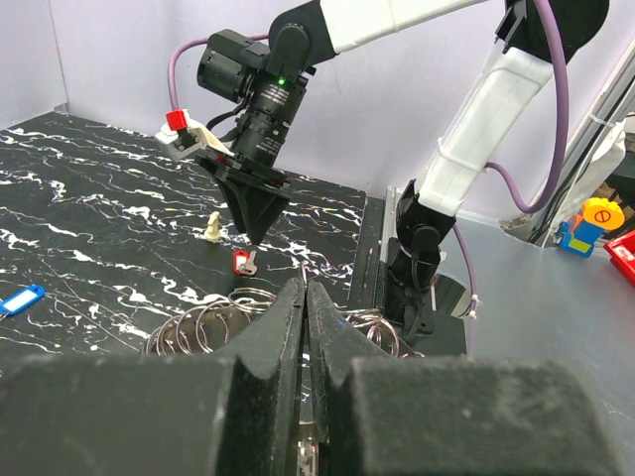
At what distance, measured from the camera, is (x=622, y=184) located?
1.429m

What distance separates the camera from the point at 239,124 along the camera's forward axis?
0.446 metres

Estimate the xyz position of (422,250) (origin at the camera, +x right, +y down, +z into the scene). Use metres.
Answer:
(0.148, 0.012, 0.512)

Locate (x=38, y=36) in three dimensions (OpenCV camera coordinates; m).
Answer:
(-0.536, -0.404, 0.757)

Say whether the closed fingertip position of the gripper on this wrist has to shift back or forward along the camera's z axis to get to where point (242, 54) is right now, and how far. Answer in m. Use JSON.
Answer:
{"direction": "forward", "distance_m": 0.273}

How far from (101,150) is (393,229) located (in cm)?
57.4

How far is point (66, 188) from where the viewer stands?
62.3 centimetres

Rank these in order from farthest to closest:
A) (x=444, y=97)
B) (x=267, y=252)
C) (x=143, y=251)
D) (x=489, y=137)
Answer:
(x=444, y=97) > (x=267, y=252) > (x=143, y=251) > (x=489, y=137)

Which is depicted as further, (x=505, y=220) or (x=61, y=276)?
(x=505, y=220)

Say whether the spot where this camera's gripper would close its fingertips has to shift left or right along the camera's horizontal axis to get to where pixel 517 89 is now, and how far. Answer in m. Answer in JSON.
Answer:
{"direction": "right", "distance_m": 0.216}

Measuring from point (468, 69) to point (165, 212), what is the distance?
1.871ft

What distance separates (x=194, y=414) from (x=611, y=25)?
32.27 inches

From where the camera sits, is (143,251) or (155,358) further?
(143,251)

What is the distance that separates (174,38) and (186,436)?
85.0 centimetres

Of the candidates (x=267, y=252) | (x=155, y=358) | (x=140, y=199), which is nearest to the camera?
(x=155, y=358)

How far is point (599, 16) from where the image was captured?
33.6cm

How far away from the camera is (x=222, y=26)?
2.316 ft

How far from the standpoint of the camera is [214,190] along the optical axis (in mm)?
698

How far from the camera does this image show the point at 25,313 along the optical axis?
0.427 m

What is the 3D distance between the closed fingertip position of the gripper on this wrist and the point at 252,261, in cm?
42.1

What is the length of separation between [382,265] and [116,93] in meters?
0.676

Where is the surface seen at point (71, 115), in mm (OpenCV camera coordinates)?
(-518, -273, 836)

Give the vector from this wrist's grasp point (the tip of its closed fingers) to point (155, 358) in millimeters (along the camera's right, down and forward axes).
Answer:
(-12, -8, -115)

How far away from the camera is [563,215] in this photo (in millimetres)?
754

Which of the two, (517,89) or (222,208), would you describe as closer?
(517,89)

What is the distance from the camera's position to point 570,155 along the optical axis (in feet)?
2.277

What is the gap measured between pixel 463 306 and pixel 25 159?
2.520ft
